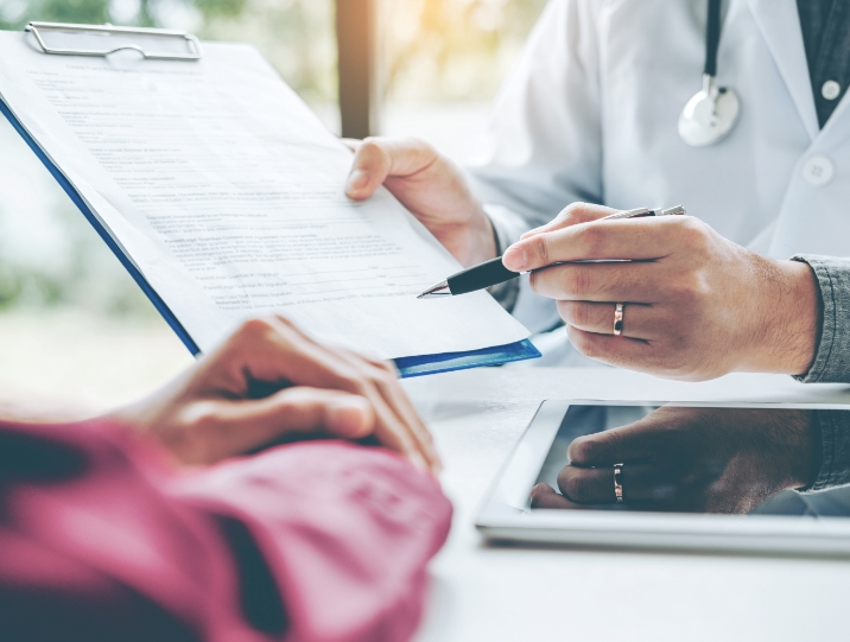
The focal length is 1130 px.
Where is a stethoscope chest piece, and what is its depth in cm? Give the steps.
Pixel: (709, 114)
Endpoints: (687, 144), (729, 88)
Apparent span = sqrt((729 - 687)^2 + (144 - 88)^2) = 70 px
Actual span: about 4.6 cm
Distance from the camera = focal length * actual span / apparent span = 1130 * 4.6 / 70 = 74.3 cm
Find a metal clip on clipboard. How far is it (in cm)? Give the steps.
Pixel: (115, 40)
Endpoints: (26, 30), (200, 46)
Apparent span = sqrt((200 - 26)^2 + (46 - 30)^2) = 175 px
Actual span: about 9.5 cm
Distance from the camera = focal length * actual span / apparent span = 1130 * 9.5 / 175 = 61.3 cm
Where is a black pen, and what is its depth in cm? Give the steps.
Pixel: (505, 274)
Endpoints: (417, 298), (680, 205)
Apparent span = sqrt((680 - 417)^2 + (298 - 205)^2) = 279 px
Actual span: about 13.6 cm
Distance from the camera = focal length * actual span / apparent span = 1130 * 13.6 / 279 = 55.1 cm
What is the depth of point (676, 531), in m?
0.40
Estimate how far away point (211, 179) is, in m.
0.58
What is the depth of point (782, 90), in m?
0.73
